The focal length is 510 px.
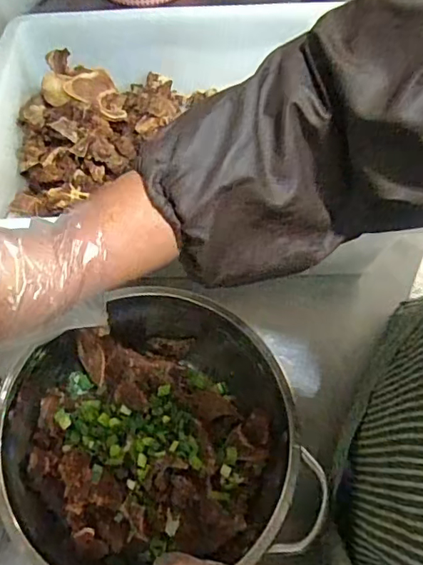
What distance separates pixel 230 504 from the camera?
0.479 m

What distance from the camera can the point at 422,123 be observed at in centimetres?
24.9

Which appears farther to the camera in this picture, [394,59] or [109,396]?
[109,396]

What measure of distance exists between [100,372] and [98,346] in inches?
1.09

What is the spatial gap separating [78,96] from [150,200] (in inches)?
17.43

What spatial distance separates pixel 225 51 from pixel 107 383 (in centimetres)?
53.3

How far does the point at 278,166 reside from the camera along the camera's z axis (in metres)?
0.298

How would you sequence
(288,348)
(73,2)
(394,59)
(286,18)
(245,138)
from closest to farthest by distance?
(394,59) → (245,138) → (288,348) → (286,18) → (73,2)

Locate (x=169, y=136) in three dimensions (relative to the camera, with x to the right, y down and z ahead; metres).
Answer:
(-0.025, -0.087, 0.298)

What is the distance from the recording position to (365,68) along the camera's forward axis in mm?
263

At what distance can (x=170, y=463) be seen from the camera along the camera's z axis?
0.470m

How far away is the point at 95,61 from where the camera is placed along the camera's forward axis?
2.563 ft

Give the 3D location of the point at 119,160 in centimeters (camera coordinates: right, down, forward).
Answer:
(-12.1, -16.1, 65.4)

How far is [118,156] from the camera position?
65.2 centimetres

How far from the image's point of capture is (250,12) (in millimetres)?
709

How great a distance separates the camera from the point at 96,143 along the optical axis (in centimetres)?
62.7

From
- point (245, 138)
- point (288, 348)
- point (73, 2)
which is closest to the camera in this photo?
point (245, 138)

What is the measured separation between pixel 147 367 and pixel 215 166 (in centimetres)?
28.4

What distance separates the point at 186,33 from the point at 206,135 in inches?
21.05

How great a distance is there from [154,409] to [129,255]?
24.4 cm

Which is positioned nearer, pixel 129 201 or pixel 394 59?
pixel 394 59

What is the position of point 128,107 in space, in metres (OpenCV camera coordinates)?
(-0.123, -0.258, 0.725)

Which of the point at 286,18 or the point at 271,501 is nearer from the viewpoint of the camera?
the point at 271,501
